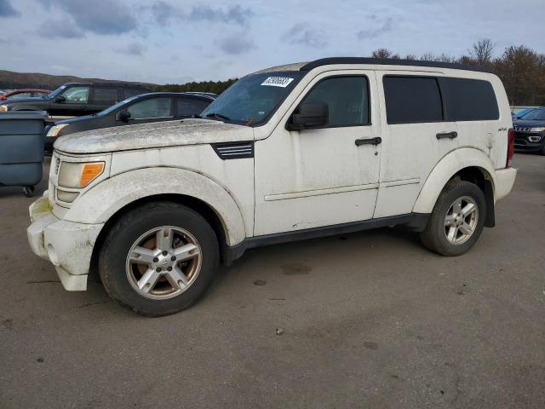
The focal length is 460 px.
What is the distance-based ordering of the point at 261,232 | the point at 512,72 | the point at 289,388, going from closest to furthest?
the point at 289,388, the point at 261,232, the point at 512,72

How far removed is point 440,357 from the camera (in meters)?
3.02

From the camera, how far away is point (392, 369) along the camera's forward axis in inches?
114

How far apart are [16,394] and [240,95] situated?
3.07 meters

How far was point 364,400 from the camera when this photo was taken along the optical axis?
2598 mm

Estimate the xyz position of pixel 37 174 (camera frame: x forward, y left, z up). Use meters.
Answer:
(7.46, 3.81, 0.49)

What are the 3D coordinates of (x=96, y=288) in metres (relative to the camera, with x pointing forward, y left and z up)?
(4.03, 1.54, -0.73)

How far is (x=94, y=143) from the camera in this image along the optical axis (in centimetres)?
322

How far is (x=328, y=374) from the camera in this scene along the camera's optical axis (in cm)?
283

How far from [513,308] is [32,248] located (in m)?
3.80

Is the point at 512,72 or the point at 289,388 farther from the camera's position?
the point at 512,72

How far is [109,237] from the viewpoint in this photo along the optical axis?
3.24m

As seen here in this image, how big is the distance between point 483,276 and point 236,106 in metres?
2.86

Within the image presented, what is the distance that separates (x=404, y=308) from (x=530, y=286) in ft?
4.43

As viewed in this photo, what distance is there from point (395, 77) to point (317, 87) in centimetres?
91

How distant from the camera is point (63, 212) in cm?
332

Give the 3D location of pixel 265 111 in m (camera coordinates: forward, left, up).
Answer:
(3.87, 0.06, 0.78)

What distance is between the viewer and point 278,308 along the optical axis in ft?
12.2

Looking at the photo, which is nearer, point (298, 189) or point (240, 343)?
point (240, 343)

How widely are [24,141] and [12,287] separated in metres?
4.06

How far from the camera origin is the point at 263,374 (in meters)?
2.83

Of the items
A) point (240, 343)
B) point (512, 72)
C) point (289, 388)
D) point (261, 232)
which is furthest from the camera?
point (512, 72)
